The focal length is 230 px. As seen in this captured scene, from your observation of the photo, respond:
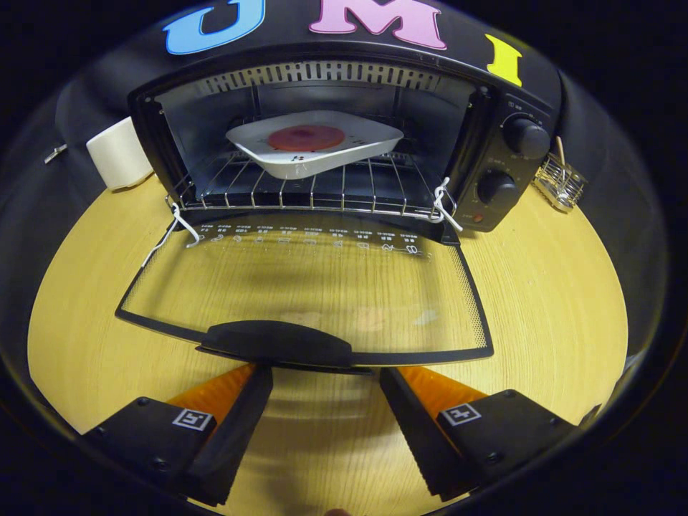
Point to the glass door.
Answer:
(306, 287)

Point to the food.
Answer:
[306,137]

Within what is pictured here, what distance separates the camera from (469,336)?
16.2cm

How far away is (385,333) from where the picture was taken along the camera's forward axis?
0.541 ft

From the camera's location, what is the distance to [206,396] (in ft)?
0.267

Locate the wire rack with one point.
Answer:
[306,190]

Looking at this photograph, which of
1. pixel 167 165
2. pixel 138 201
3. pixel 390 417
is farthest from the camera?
pixel 138 201

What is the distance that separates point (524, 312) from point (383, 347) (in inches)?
6.14

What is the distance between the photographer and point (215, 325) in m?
0.160

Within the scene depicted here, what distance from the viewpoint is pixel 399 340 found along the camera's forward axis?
6.33 inches

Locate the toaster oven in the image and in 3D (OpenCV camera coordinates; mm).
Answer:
(335,143), at (-6, -117, 187)

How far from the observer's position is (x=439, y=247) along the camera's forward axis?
8.92 inches

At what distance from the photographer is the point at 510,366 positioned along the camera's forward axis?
0.144 meters

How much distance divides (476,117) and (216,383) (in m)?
0.255

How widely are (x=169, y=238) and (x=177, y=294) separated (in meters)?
0.092

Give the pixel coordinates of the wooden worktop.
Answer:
(550, 287)

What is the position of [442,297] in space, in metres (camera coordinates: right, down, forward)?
(0.086, 0.038, 0.188)

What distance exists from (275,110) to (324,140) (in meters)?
0.150

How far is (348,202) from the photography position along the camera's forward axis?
196 mm

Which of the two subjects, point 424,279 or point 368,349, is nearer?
point 368,349

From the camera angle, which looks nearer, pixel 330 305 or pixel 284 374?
pixel 284 374

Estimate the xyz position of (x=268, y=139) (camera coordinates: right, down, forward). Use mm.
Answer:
(-70, -133, 192)
